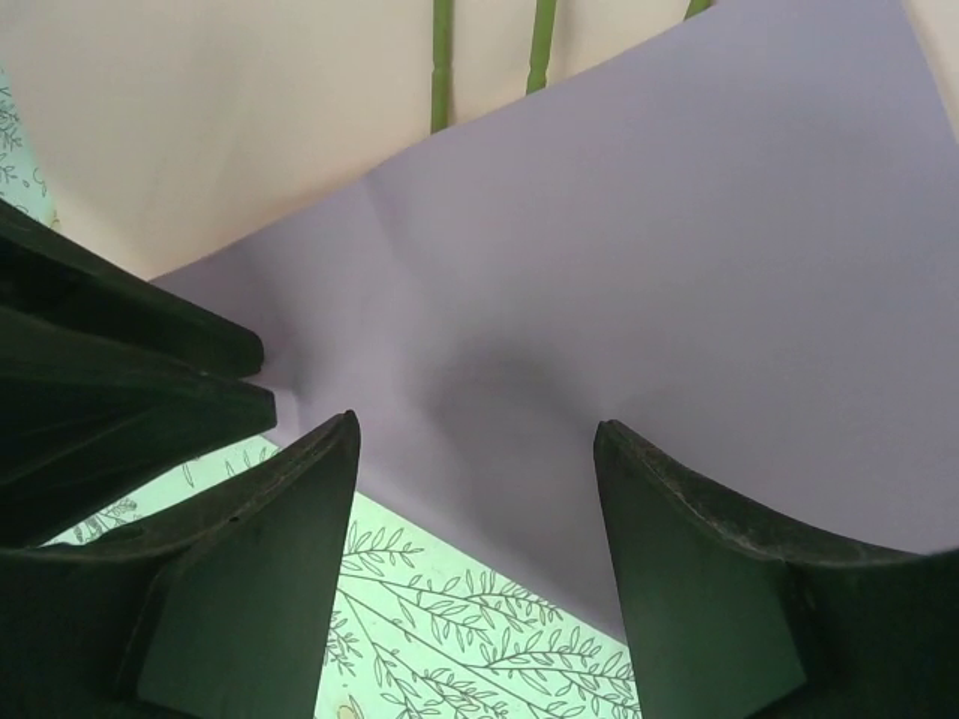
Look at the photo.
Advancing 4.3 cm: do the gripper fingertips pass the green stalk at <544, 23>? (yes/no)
no

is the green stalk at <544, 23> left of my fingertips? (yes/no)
no

